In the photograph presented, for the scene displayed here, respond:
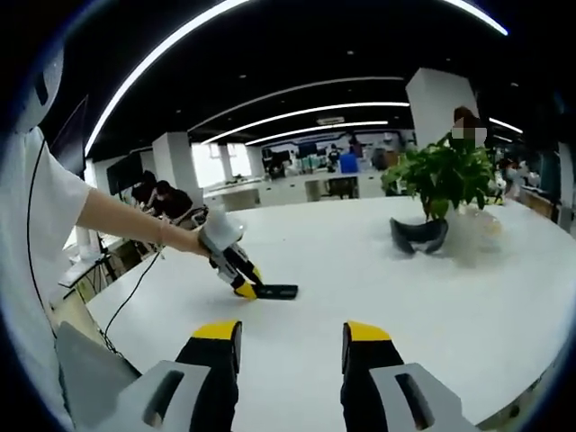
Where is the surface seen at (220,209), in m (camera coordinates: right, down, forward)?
(-0.125, -0.039, 0.333)

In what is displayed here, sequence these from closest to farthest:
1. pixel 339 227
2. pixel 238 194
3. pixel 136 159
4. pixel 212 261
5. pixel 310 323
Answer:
pixel 310 323
pixel 212 261
pixel 339 227
pixel 136 159
pixel 238 194

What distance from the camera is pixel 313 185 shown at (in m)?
3.241

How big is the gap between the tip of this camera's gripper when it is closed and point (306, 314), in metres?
0.227

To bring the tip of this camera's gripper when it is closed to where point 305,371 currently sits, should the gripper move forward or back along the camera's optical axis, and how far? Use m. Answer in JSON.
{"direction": "forward", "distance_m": 0.087}

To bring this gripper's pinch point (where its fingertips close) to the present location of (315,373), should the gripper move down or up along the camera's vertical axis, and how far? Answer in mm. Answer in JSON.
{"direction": "down", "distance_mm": 144}

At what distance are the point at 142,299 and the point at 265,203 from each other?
2.667 metres

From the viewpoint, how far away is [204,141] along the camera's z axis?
460.2 cm

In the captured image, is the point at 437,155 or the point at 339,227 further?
the point at 339,227

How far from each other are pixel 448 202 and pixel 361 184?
2333mm

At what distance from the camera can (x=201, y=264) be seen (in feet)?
1.973

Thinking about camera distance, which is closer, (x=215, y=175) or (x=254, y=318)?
(x=254, y=318)

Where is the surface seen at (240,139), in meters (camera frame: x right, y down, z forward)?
(-1.451, -2.715, 5.110)

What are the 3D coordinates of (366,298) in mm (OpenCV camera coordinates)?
(152, 133, 334)

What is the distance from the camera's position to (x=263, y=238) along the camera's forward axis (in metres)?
0.741

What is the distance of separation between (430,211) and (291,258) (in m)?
0.430

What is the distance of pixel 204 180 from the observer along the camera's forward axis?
4.639 metres

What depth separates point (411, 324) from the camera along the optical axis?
24.1 centimetres

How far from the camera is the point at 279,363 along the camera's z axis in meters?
0.235

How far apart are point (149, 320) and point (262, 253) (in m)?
0.404

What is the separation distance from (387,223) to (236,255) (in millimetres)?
561

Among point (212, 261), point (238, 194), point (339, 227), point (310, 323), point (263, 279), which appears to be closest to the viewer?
point (310, 323)

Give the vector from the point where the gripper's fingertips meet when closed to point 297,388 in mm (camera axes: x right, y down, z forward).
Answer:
(0, 156, 61)

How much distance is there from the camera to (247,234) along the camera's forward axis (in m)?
0.811

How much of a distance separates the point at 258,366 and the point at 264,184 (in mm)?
3248

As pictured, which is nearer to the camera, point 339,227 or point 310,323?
point 310,323

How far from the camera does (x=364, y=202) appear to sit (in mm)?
1007
